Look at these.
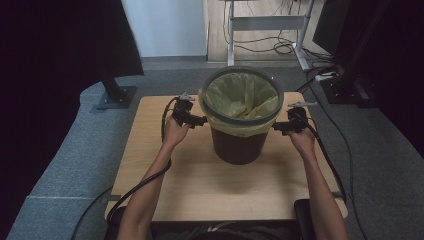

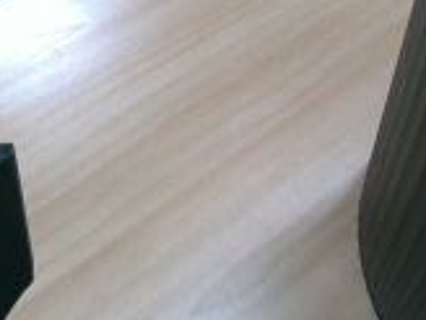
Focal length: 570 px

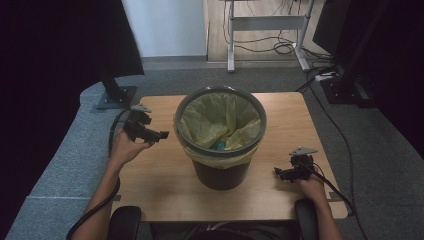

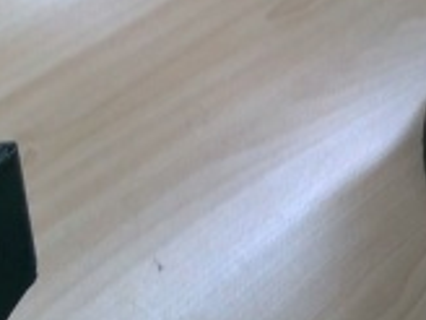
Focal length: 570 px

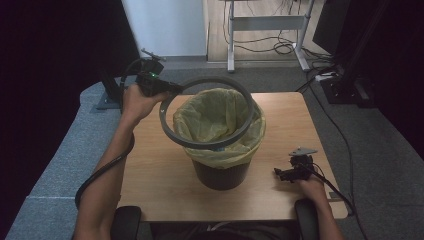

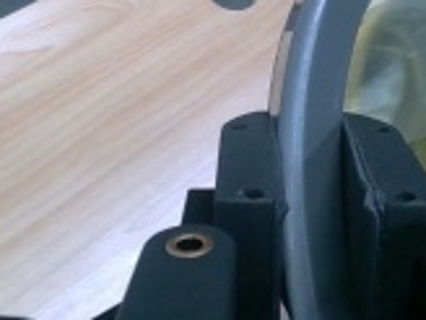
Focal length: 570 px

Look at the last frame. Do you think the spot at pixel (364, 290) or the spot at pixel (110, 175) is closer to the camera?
the spot at pixel (364, 290)
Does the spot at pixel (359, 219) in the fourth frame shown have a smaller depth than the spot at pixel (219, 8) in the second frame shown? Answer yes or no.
yes
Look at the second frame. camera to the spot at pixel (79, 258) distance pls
about 23.6 cm
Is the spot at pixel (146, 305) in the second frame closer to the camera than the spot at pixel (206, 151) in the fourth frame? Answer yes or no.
yes
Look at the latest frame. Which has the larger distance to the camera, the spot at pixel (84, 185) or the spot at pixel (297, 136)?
the spot at pixel (84, 185)
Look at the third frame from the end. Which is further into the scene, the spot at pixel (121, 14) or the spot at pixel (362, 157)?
the spot at pixel (121, 14)
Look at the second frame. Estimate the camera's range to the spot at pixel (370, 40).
about 31.0 cm
